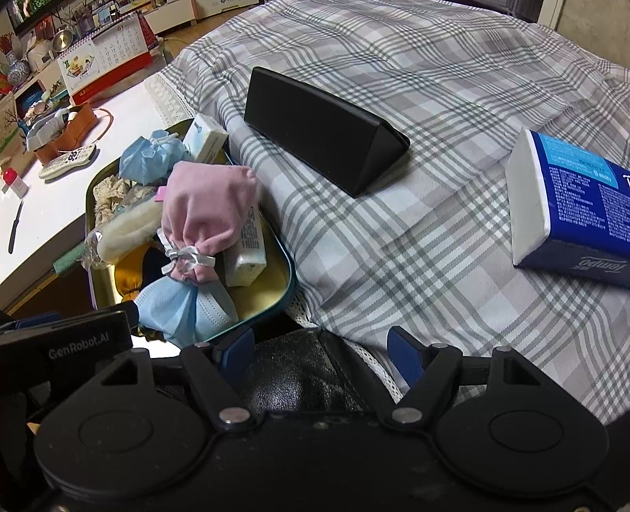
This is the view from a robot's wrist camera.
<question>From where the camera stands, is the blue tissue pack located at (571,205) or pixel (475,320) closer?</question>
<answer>The blue tissue pack located at (571,205) is closer.</answer>
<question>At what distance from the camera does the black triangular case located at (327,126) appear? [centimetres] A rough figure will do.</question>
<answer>I'd say 21 centimetres.</answer>
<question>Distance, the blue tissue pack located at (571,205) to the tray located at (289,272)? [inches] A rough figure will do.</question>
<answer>Estimated: 9 inches.</answer>
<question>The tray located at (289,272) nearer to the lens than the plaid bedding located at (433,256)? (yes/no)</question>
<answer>No.</answer>
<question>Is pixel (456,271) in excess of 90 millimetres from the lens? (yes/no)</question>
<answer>Yes.</answer>
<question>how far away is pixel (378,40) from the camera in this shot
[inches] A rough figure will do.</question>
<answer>Depth: 14 inches.</answer>
